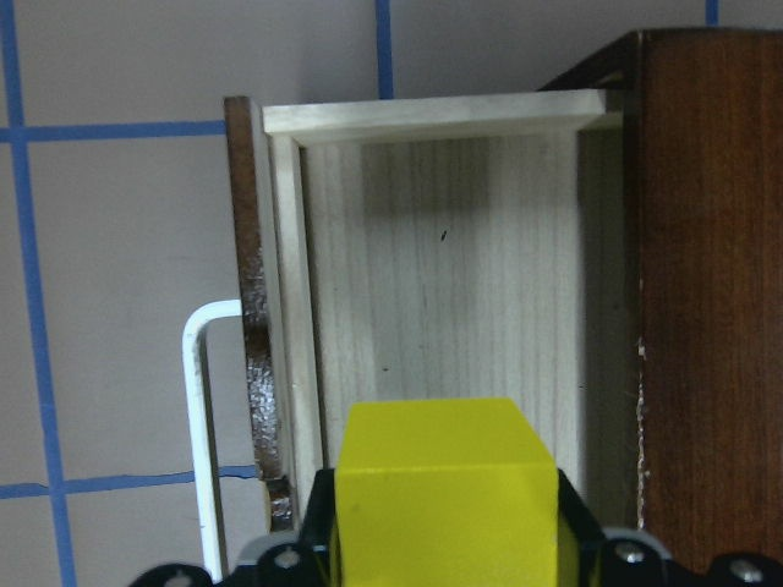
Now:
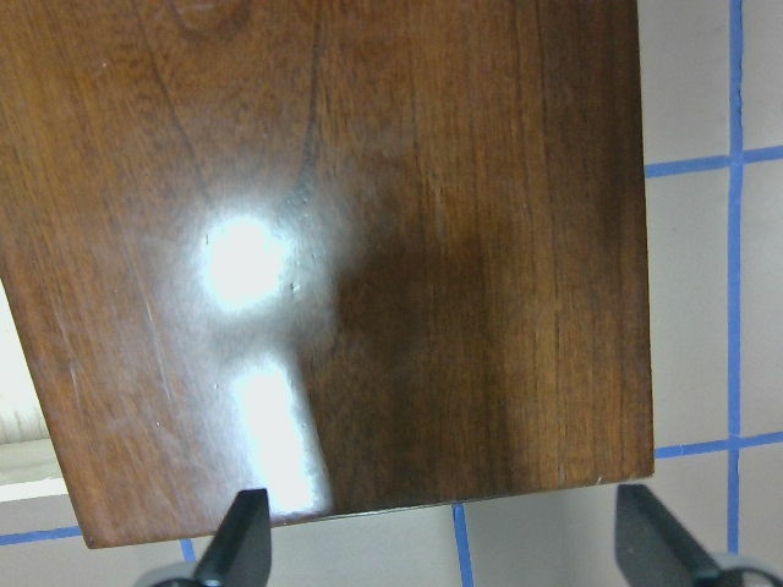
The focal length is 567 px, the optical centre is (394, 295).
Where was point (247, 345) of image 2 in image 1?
out of view
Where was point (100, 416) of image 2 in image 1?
out of view
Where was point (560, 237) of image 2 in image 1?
out of view
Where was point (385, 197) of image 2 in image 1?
out of view
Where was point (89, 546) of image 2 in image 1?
out of view
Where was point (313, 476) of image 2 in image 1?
out of view
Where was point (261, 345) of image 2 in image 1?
out of view
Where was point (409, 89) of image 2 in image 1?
out of view
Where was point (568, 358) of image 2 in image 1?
out of view
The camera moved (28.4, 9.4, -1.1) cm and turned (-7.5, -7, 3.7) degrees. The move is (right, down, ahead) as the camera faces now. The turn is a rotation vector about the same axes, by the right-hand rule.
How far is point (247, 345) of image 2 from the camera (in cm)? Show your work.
In image 1: out of view, so can't triangulate
Depth by eye ≈ 23.5 cm
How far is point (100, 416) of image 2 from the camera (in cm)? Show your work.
In image 1: out of view, so can't triangulate
Depth by eye ≈ 24.1 cm
